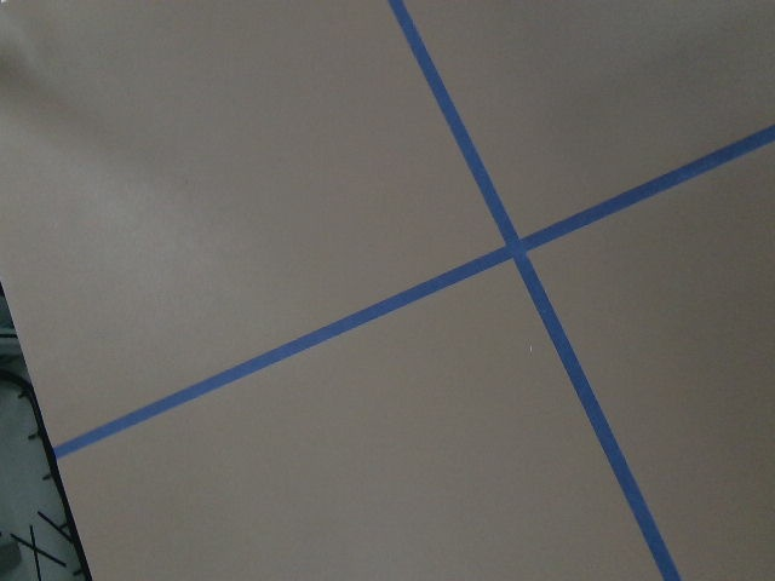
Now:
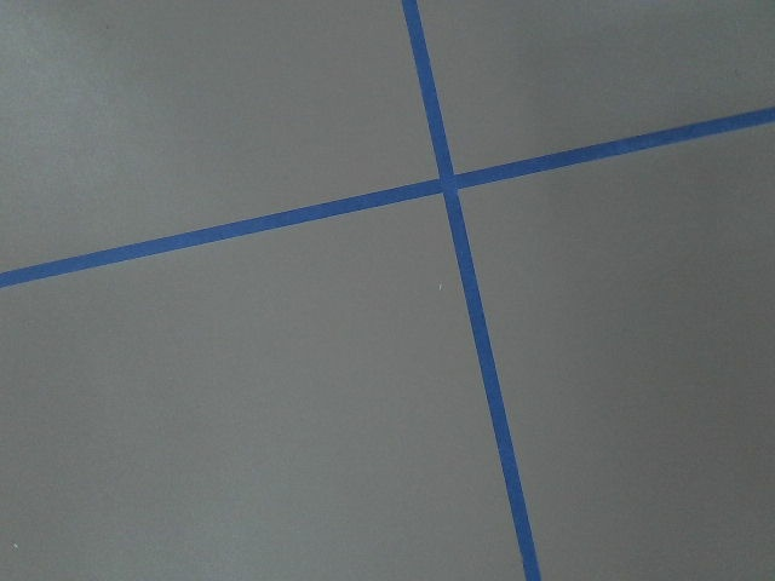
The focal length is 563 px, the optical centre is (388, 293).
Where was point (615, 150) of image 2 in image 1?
[676, 179]
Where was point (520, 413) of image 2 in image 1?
[641, 461]
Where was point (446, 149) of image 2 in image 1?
[506, 217]
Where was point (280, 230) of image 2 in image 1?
[367, 326]
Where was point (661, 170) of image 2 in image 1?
[729, 187]
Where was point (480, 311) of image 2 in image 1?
[575, 365]
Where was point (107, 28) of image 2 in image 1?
[186, 182]
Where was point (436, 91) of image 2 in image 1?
[485, 166]
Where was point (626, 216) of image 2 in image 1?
[704, 240]
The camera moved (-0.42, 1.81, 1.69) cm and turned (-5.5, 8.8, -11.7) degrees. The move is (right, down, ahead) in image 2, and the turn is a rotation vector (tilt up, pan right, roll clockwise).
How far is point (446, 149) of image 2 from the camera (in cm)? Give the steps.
Match in image 1: (506, 217)
Lens distortion: small
Corrected for the turn = (506, 217) rotated by (5.5, -8.8, 11.7) degrees = (438, 180)
Parallax in y = 180 - 149 = 31 px
Pixels from centre = 180 - 293 = -113 px
Depth = (focal length · move down - pixels from centre · move ahead) / parallax = (563 · 1.81 - (-113) · 1.69) / 31 = (1019.03 - (-190.97)) / 31 = 1210 / 31 = 39.0 cm
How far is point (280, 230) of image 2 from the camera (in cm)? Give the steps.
Match in image 1: (367, 326)
Lens distortion: small
Corrected for the turn = (367, 326) rotated by (5.5, -8.8, 11.7) degrees = (279, 258)
Parallax in y = 258 - 230 = 28 px
Pixels from centre = 258 - 293 = -35 px
Depth = (focal length · move down - pixels from centre · move ahead) / parallax = (563 · 1.81 - (-35) · 1.69) / 28 = (1019.03 - (-59.15)) / 28 = 1078.18 / 28 = 38.5 cm
